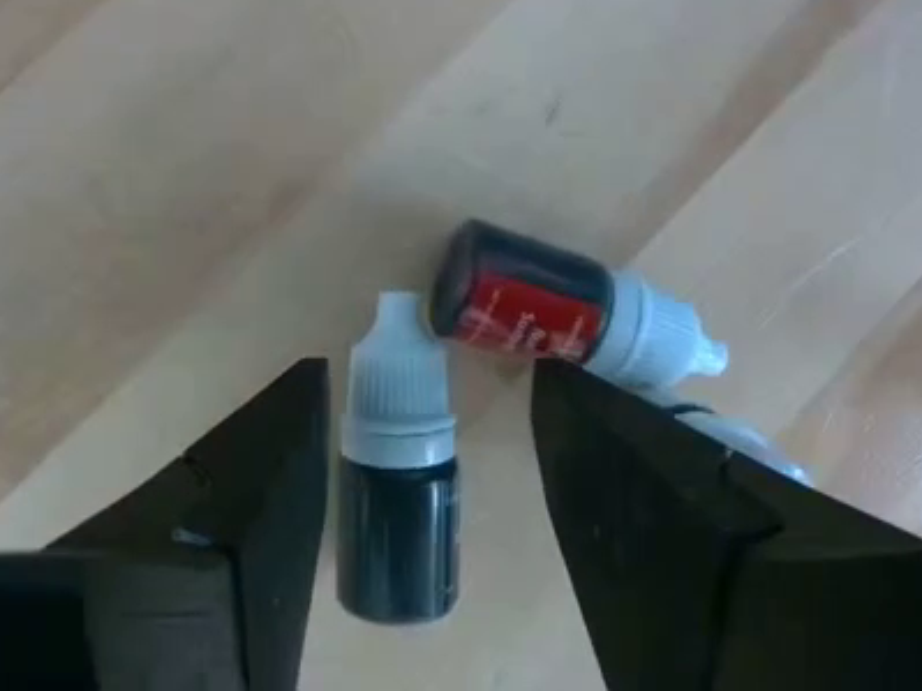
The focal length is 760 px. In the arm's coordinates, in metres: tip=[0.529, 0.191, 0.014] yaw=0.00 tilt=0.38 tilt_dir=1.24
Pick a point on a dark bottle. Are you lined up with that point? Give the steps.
Dark bottle: at (398, 495)
Spot straight below the gripper: (442, 398)
Gap right in the image ≈ -0.007 m
Gap up in the image ≈ -0.013 m
Image right, in the arm's axes = (cos(yaw), sin(yaw)) = (cos(0.00), sin(0.00)) = (1.000, 0.000)
Image up, in the arm's axes = (-sin(yaw), cos(yaw)) = (0.000, 1.000)
Move = gap right · image right + gap up · image up = -0.007 · (1.000, 0.000) + (-0.013) · (0.000, 1.000) = (-0.007, -0.013) m
Target = tip + move = (0.529, 0.191) + (-0.007, -0.013) = (0.522, 0.178) m
Length of the move = √((-0.007)² + (-0.013)²) = 0.015 m
Lined up (within 0.02 m)? 0.015 < 0.02, so yes
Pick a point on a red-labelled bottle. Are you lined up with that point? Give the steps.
Red-labelled bottle: at (530, 299)
Spot straight below the gripper: (442, 398)
Gap right in the image ≈ 0.012 m
Gap up in the image ≈ 0.015 m
Image right, in the arm's axes = (cos(yaw), sin(yaw)) = (cos(0.00), sin(0.00)) = (1.000, 0.000)
Image up, in the arm's axes = (-sin(yaw), cos(yaw)) = (0.000, 1.000)
Move = gap right · image right + gap up · image up = 0.012 · (1.000, 0.000) + 0.015 · (0.000, 1.000) = (0.012, 0.015) m
Target = tip + move = (0.529, 0.191) + (0.012, 0.015) = (0.541, 0.206) m
Length of the move = √(0.012² + 0.015²) = 0.019 m
Lined up (within 0.02 m)? 0.019 < 0.02, so yes
